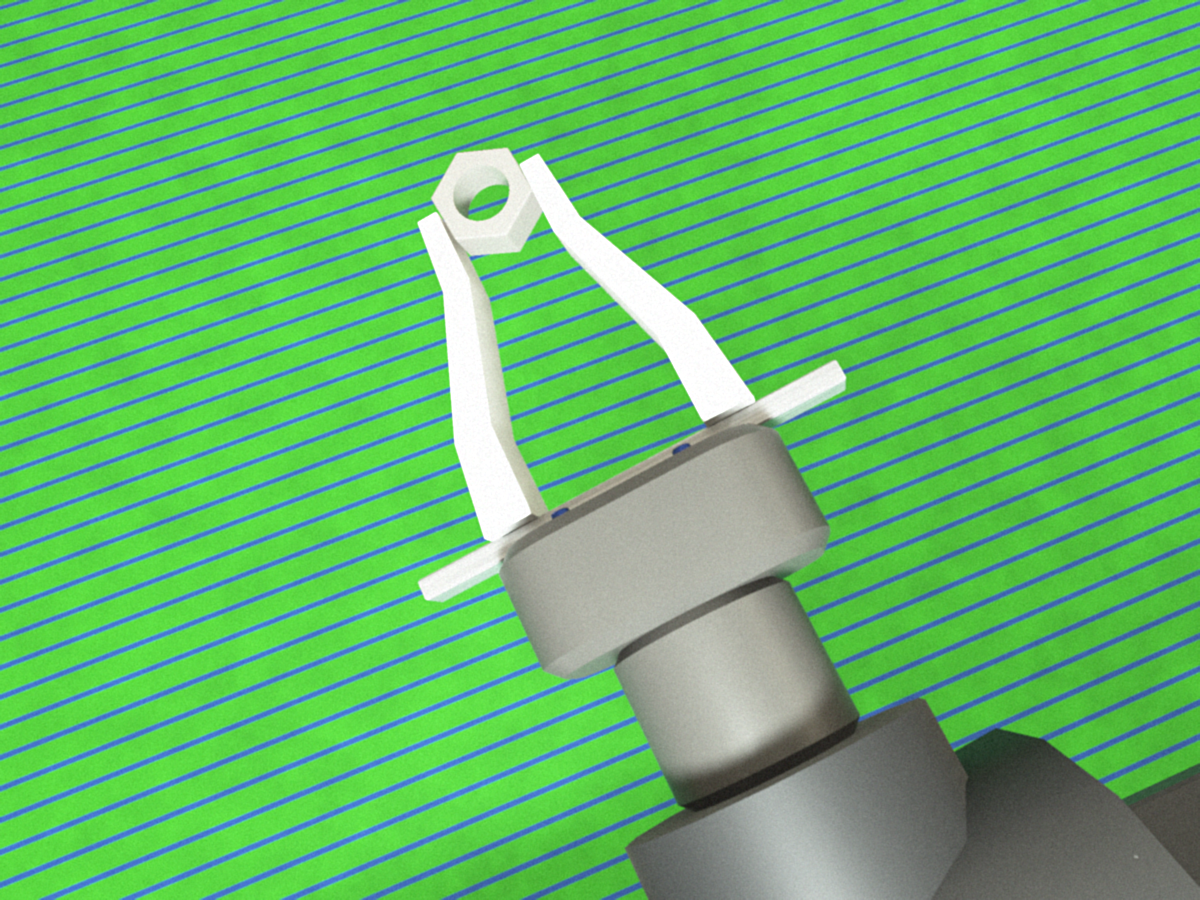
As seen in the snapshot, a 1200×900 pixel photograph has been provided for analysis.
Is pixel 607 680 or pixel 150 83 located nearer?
pixel 607 680

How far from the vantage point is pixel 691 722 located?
0.262 meters

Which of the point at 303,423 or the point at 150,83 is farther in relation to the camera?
the point at 150,83

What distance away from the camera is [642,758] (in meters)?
1.207

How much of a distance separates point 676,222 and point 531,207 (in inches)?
44.79

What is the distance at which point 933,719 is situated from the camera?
263mm

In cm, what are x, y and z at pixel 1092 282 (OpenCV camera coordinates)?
(61.3, -20.9, 140.9)

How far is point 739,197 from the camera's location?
1.441m

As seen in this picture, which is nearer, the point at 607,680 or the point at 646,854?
the point at 646,854

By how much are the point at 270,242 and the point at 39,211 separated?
11.62 inches

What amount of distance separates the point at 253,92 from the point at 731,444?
1.387m

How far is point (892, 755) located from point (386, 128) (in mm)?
1357

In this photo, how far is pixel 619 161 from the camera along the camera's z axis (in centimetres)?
145.6

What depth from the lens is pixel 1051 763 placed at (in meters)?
0.254

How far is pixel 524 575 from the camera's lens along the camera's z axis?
276 mm

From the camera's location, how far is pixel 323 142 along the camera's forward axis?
1459 mm

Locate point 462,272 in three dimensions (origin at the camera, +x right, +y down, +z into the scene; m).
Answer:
(-0.037, -0.048, 0.308)
